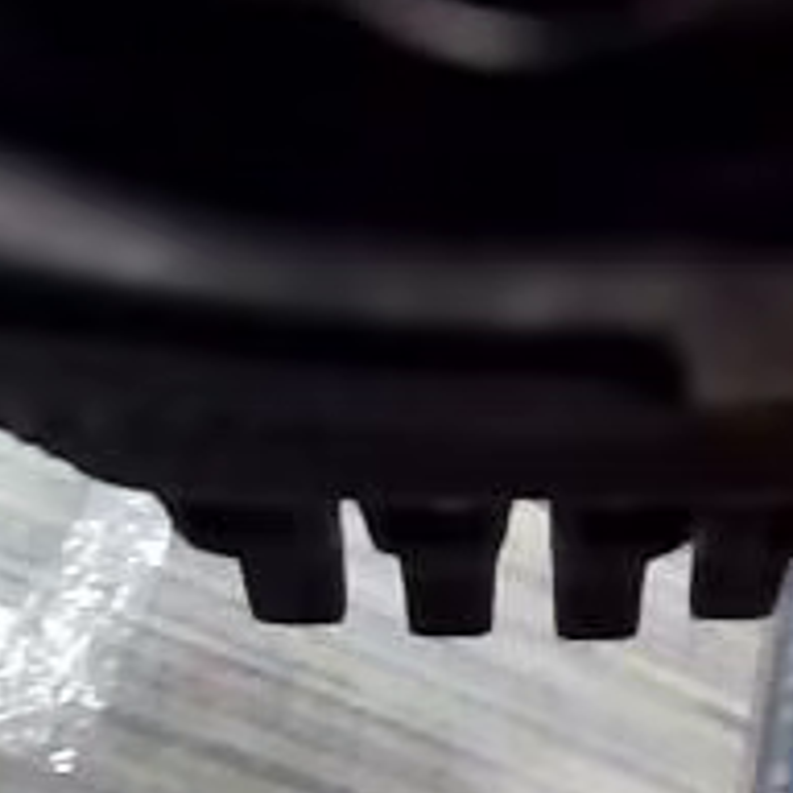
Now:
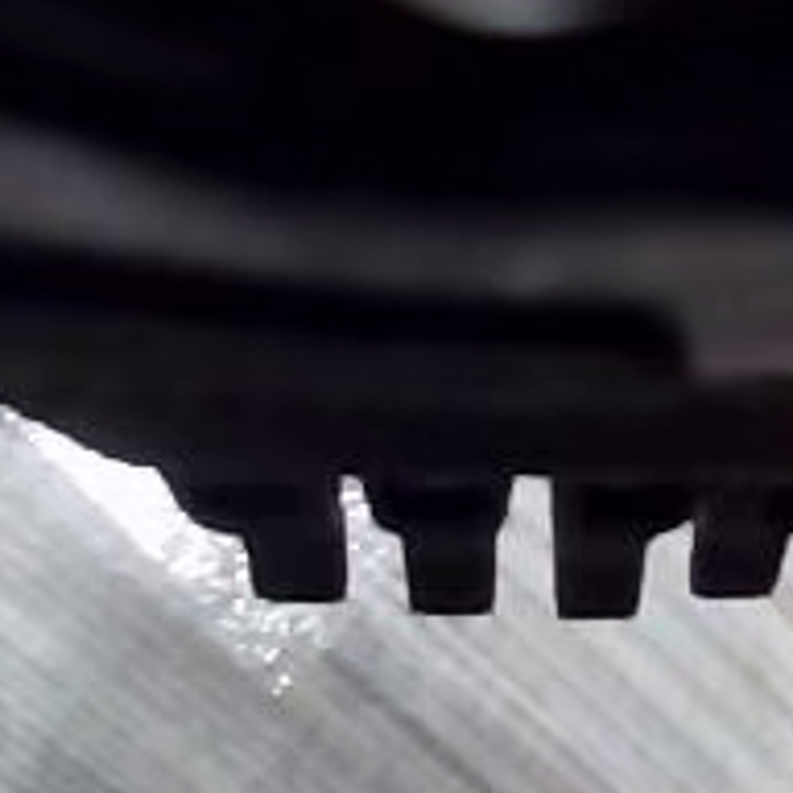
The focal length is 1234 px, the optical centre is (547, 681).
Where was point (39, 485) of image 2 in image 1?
out of view
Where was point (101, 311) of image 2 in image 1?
on the gripper
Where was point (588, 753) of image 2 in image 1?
[407, 715]
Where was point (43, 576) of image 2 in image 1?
out of view
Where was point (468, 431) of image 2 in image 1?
on the gripper
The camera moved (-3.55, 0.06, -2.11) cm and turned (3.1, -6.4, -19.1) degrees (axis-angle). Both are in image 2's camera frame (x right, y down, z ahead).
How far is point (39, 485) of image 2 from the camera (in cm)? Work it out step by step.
Same point in image 1: out of view, so can't triangulate
Estimated depth ~ 61.9 cm
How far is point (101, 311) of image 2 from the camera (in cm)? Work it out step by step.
Same point in image 1: it moves with the camera, so can't triangulate
Estimated depth ~ 5.5 cm
